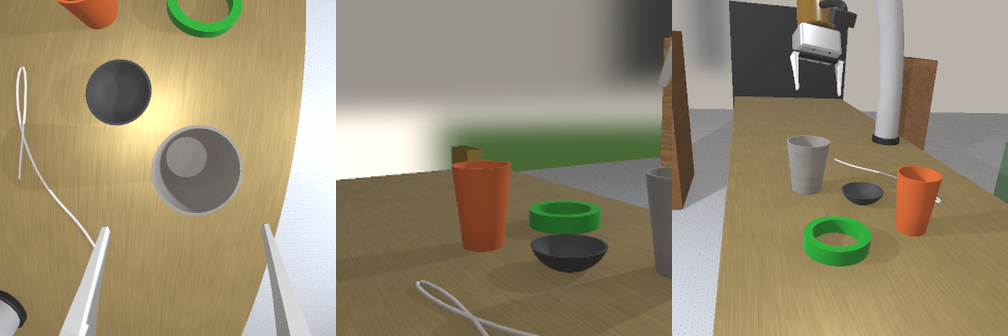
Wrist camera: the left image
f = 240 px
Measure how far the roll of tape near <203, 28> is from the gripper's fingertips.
Close to 25 cm.
